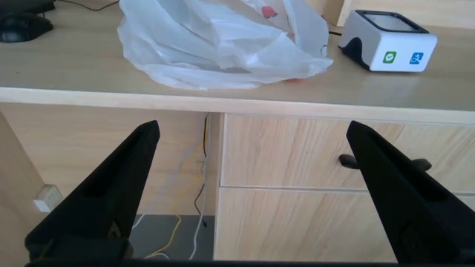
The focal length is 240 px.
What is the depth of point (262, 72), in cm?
24.0
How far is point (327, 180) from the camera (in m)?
0.362
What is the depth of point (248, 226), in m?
0.432
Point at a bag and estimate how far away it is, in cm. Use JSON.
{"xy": [215, 37], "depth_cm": 19.6}
